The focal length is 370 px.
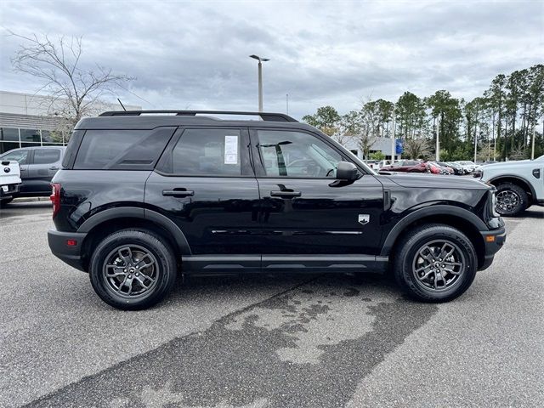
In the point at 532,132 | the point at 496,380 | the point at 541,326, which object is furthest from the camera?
the point at 532,132

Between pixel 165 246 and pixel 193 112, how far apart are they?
142cm

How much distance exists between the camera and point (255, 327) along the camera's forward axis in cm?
324

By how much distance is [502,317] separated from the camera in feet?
11.4

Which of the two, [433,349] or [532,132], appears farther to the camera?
[532,132]

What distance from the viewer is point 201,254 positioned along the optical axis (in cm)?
364

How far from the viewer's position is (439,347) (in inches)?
115

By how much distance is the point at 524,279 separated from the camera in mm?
4551

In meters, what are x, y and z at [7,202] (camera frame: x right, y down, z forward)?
(-8.44, -0.04, 11.77)

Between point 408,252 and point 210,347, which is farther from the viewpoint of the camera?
point 408,252

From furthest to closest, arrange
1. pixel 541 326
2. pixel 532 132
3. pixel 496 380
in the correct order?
1. pixel 532 132
2. pixel 541 326
3. pixel 496 380

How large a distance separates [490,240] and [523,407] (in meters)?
1.89

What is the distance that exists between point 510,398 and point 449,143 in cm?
8188

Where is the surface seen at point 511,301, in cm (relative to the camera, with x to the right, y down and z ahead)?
(250, 102, 386)

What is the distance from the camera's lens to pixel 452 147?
248 ft

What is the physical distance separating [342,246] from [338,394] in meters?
1.58

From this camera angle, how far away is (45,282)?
4.44 m

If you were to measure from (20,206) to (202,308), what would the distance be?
10706mm

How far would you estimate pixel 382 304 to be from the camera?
377 cm

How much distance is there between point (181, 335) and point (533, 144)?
73.6 meters

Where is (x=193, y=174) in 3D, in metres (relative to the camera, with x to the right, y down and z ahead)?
(-0.77, -0.29, 3.63)

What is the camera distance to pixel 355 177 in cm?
360

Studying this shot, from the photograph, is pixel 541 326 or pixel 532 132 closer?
pixel 541 326
